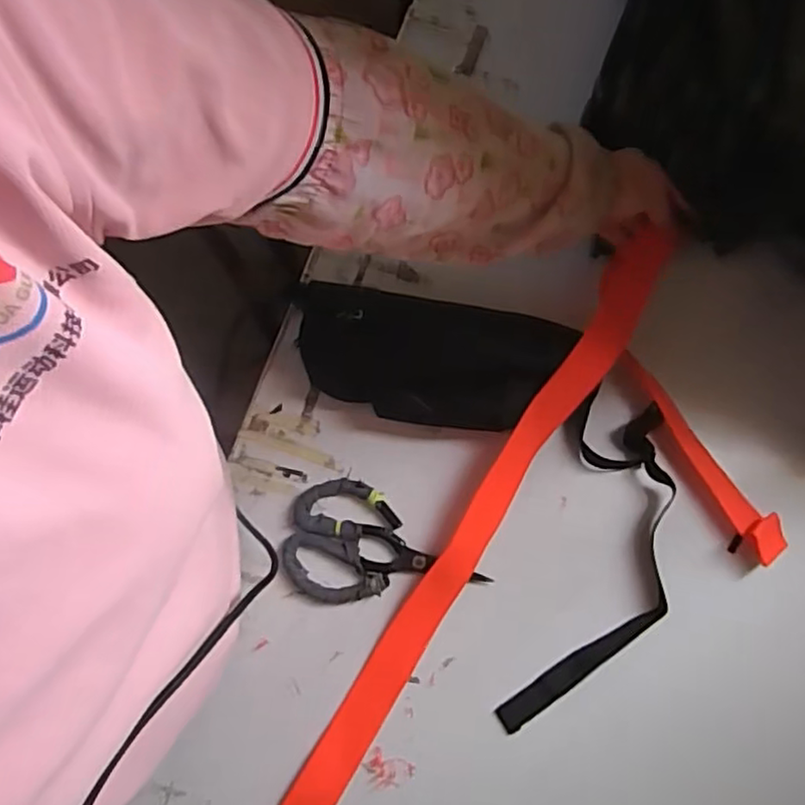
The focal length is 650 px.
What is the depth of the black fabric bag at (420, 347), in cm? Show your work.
Edge pixels: (295, 290), (579, 340)
Physical span ≈ 26.4 cm
Apparent span = √((579 - 295)² + (340 - 290)²) = 288 px
Depth = focal length · physical span / apparent span = 650 · 26.4 / 288 = 59.6 cm
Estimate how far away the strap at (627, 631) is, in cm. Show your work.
Edge pixels: (590, 401), (504, 732)
Physical span ≈ 30.8 cm
Apparent span = √((590 - 504)² + (732 - 401)²) = 342 px
Depth = focal length · physical span / apparent span = 650 · 30.8 / 342 = 58.5 cm
